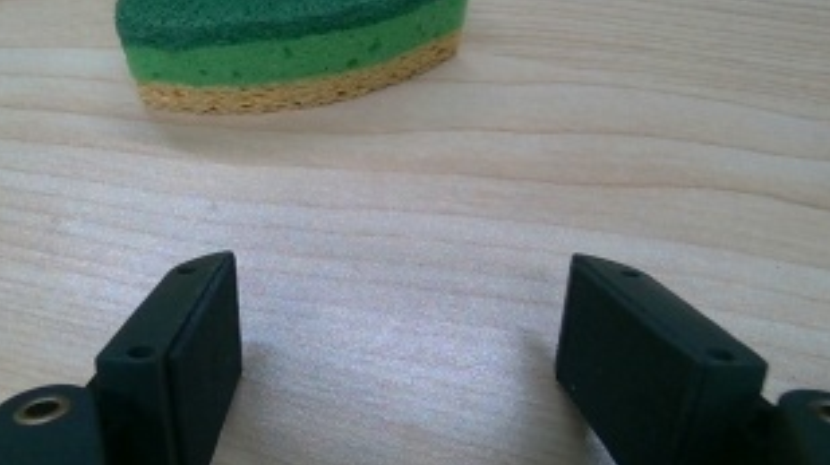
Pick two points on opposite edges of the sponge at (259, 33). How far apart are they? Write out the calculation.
True size ≈ 7.7 cm
Endpoints: (119, 33), (457, 33)
Size in the image = 457 - 119 = 338 px
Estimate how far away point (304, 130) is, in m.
0.137
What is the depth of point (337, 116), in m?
0.139
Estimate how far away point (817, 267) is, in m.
0.122
